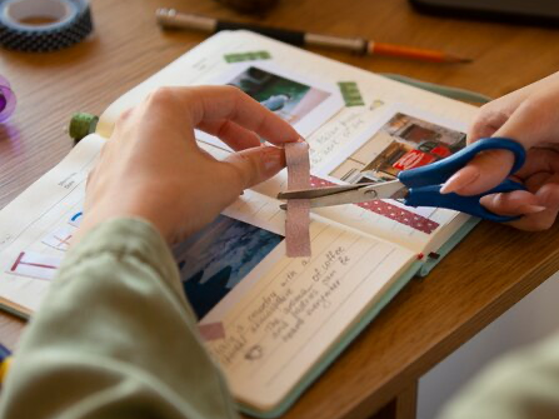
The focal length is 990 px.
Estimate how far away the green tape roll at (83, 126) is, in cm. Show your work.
Opposite edges: (77, 113), (77, 142)
Real size across the line of sight ≈ 2.6 cm
Apparent size = 142 - 113 = 29 px
Distance from the camera = focal length * real size / apparent size = 990 * 2.6 / 29 = 88.8 cm
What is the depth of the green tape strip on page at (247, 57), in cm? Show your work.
Opposite edges: (224, 58), (270, 54)
Real size across the line of sight ≈ 4.6 cm
Apparent size = sqrt((270 - 224)^2 + (58 - 54)^2) = 46 px
Distance from the camera = focal length * real size / apparent size = 990 * 4.6 / 46 = 99.0 cm
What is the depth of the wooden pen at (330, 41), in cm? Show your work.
Opposite edges: (155, 17), (462, 63)
Real size across the line of sight ≈ 32.1 cm
Apparent size = sqrt((462 - 155)^2 + (63 - 17)^2) = 310 px
Distance from the camera = focal length * real size / apparent size = 990 * 32.1 / 310 = 102.5 cm
